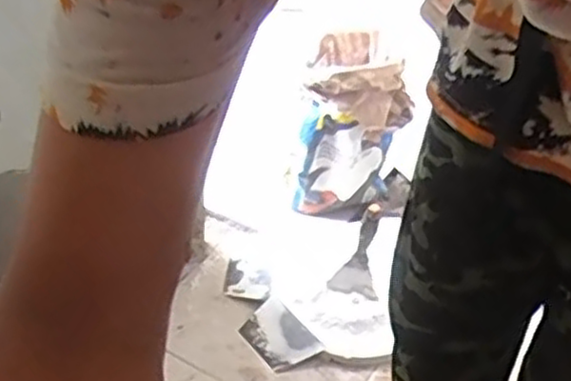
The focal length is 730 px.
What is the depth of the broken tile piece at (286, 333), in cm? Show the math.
Endpoints: (256, 309), (307, 360)
Real size ≈ 13.4 cm
Apparent size = √((307 - 256)² + (360 - 309)²) = 72 px
Depth = focal length · real size / apparent size = 730 · 13.4 / 72 = 135.9 cm
